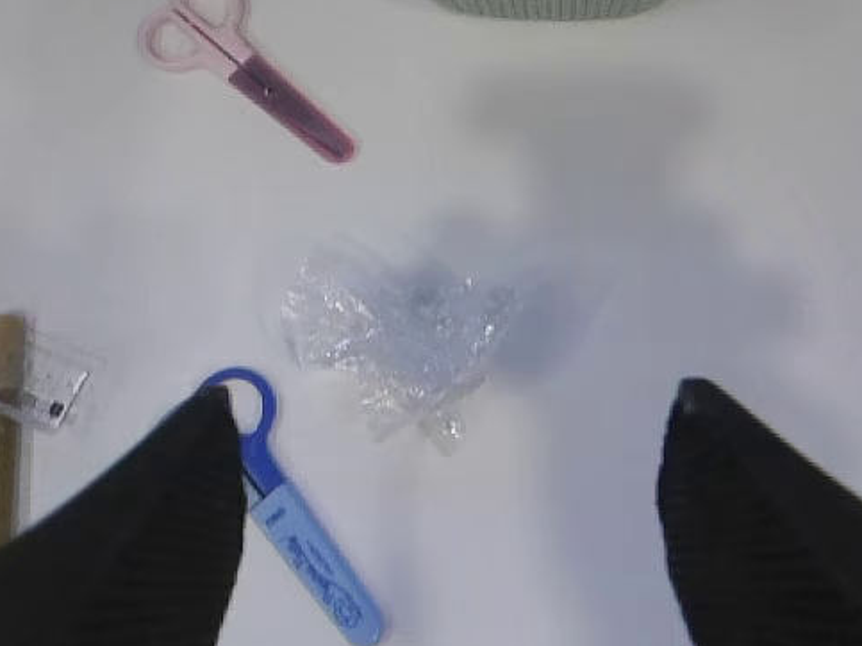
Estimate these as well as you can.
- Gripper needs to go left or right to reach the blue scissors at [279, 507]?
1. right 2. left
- 2
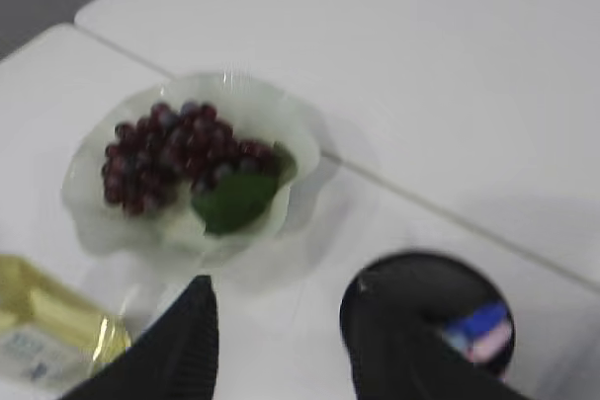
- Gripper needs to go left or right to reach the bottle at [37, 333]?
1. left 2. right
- 1
